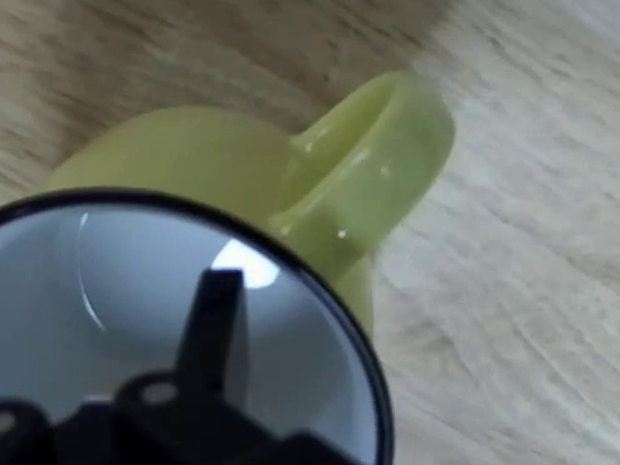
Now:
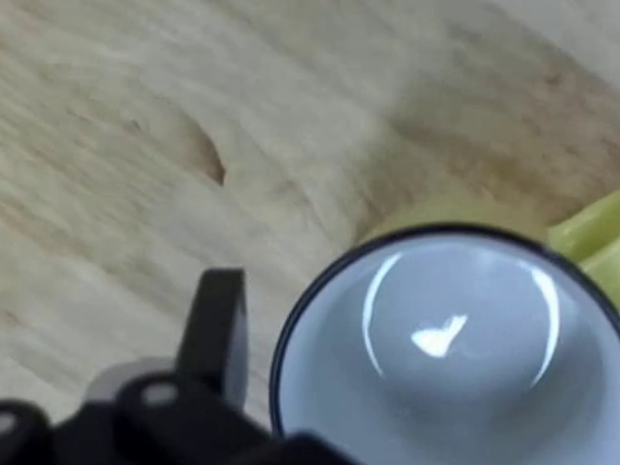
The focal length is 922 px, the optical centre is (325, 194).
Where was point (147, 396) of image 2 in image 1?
on the gripper
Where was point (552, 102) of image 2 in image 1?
out of view
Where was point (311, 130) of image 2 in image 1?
[456, 260]
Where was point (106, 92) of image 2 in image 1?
hidden
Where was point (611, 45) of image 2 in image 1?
out of view
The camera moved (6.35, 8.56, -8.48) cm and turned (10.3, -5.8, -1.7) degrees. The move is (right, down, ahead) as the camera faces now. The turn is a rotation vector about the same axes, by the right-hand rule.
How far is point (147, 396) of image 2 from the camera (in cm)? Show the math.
Same point in image 1: it moves with the camera, so can't triangulate
Estimated depth ≈ 11.3 cm
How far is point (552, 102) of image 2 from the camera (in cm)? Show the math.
Same point in image 1: out of view, so can't triangulate
Estimated depth ≈ 30.7 cm
